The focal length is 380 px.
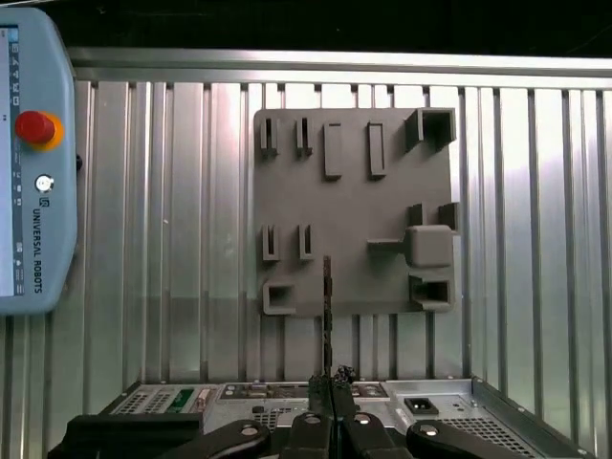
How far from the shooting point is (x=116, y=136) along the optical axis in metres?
0.397

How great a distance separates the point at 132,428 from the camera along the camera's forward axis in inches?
9.94

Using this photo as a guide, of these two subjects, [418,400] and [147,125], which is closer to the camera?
[418,400]

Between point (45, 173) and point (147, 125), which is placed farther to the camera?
point (147, 125)

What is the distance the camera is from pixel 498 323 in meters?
0.406

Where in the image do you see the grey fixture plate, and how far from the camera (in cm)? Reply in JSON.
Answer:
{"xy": [364, 211], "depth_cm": 39.8}

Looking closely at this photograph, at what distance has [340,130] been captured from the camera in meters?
0.392

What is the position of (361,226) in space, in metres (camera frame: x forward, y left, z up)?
(0.397, -0.060, 0.009)

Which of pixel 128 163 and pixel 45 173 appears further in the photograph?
pixel 128 163

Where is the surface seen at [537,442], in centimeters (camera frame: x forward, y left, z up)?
(28.3, -17.6, -15.7)

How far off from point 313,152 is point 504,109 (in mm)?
220

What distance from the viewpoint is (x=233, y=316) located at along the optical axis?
0.394 m

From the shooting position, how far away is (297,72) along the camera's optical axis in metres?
0.409

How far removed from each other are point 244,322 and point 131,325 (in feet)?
0.382

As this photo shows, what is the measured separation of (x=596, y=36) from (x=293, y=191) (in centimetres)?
153.2

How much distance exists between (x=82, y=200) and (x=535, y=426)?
1.515 ft

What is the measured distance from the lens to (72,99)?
36.4cm

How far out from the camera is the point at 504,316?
0.407 m
